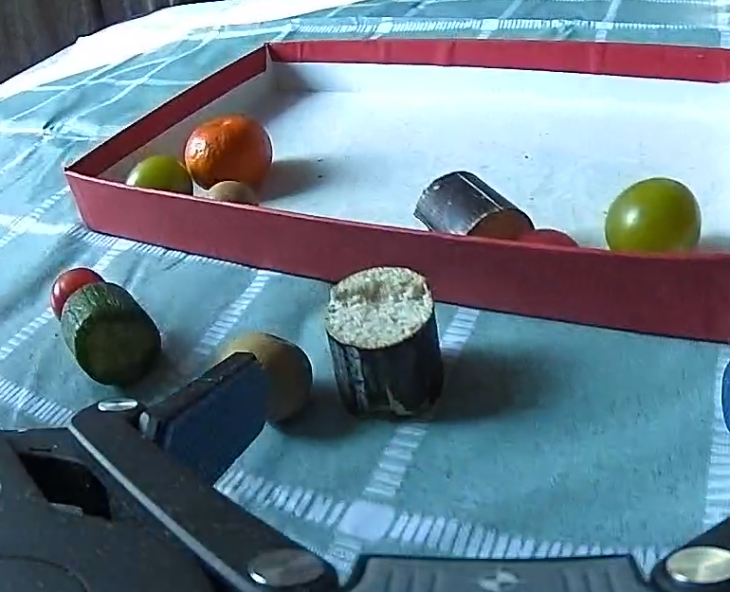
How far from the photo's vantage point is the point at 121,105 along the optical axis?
51.2cm

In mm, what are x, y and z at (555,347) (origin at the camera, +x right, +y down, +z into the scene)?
(61, 17, 225)

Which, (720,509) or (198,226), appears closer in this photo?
(720,509)

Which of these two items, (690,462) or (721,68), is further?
(721,68)

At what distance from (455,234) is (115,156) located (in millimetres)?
212

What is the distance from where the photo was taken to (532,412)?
206mm

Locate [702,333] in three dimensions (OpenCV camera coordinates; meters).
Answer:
(0.106, 0.014, 0.208)

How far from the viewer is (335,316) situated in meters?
0.215

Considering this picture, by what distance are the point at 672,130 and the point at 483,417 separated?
202mm

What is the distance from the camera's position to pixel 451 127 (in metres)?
0.370

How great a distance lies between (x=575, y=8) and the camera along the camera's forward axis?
0.536m

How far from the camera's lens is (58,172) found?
428mm

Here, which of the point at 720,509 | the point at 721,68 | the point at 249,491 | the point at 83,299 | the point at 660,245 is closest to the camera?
the point at 720,509

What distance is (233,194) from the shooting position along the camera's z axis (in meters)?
0.303

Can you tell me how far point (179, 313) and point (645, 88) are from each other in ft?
0.856

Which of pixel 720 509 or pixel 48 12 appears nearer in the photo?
pixel 720 509

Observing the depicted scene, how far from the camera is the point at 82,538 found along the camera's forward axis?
65 millimetres

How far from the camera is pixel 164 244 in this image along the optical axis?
1.052ft

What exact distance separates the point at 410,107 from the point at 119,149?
16.8 cm

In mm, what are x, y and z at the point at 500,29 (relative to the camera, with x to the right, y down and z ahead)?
(99, -200, 502)

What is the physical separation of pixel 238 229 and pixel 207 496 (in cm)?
21.6

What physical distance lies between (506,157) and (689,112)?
10.4 centimetres

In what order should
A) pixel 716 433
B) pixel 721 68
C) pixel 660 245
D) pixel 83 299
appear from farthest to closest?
pixel 721 68 > pixel 83 299 > pixel 660 245 > pixel 716 433
